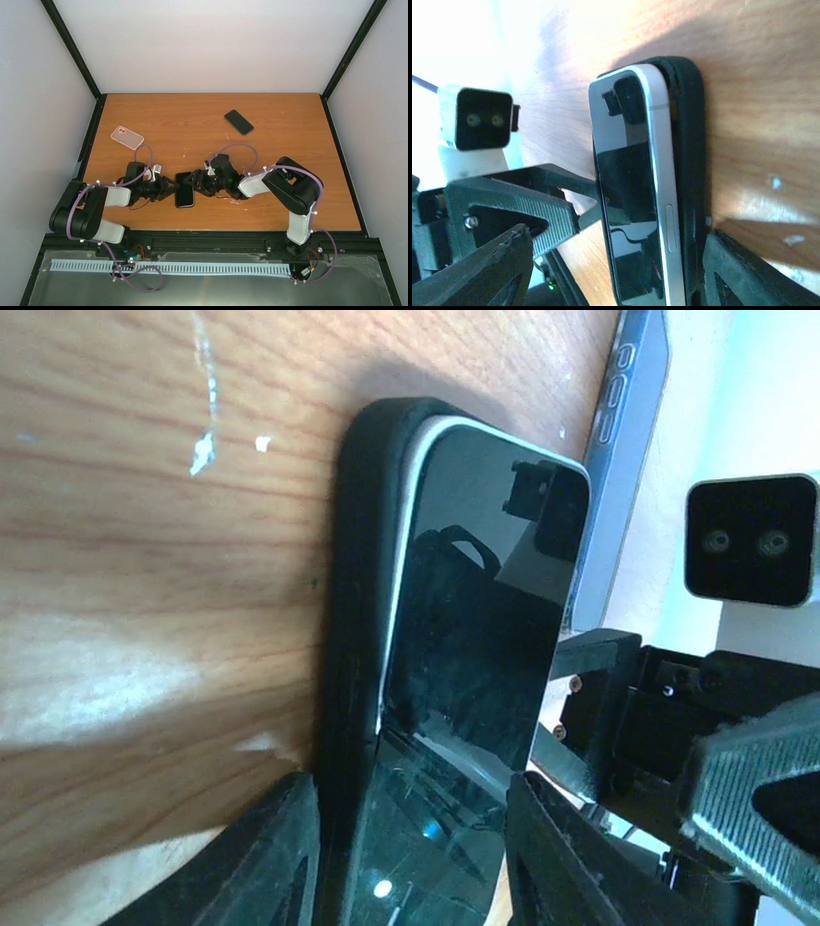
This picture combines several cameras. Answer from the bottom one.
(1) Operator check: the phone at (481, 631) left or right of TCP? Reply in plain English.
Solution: I'd say right.
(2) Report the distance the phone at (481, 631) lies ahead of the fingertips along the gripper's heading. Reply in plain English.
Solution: Still 2.3 centimeters.
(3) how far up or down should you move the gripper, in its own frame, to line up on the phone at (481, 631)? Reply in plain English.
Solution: 2.5 centimeters up in the tool frame.
